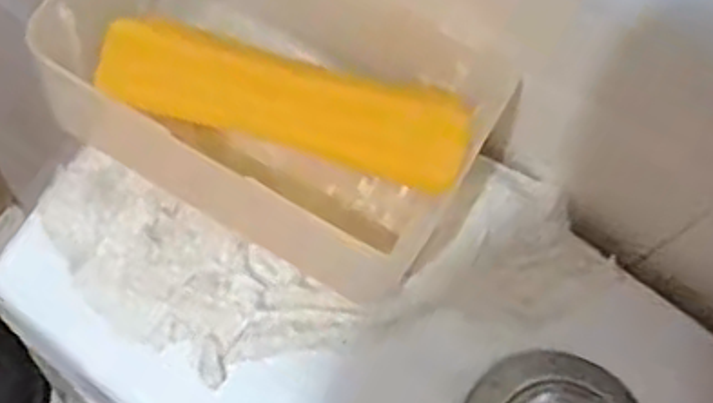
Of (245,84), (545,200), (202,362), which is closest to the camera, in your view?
(245,84)

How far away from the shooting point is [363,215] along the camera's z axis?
1.115ft

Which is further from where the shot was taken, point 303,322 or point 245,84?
point 303,322

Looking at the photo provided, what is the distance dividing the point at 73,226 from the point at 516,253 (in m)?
0.14

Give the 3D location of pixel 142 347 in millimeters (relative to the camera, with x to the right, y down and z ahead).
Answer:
(-65, 45, 325)

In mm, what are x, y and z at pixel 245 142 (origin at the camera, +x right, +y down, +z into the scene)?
(-34, -18, 331)

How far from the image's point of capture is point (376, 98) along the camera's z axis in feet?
0.95

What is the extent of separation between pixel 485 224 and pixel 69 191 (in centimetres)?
13.2

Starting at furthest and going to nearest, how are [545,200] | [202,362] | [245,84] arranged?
[545,200] → [202,362] → [245,84]

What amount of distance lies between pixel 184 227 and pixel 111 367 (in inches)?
1.91

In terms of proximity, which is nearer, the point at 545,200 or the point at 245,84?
the point at 245,84

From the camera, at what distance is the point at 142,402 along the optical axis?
0.33 meters

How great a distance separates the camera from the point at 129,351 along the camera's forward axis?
0.33m

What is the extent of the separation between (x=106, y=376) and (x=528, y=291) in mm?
133

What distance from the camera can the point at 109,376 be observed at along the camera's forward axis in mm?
328

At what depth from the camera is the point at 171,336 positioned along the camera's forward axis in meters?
0.32

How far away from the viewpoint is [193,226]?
0.33m

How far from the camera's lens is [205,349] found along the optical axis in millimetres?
322

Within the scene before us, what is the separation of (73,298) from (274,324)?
0.207ft

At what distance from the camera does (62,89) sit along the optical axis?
319mm

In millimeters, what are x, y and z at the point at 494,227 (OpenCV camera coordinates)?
(43, 8, 346)

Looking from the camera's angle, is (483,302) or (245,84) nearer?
(245,84)

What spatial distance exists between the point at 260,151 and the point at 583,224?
11.1 centimetres
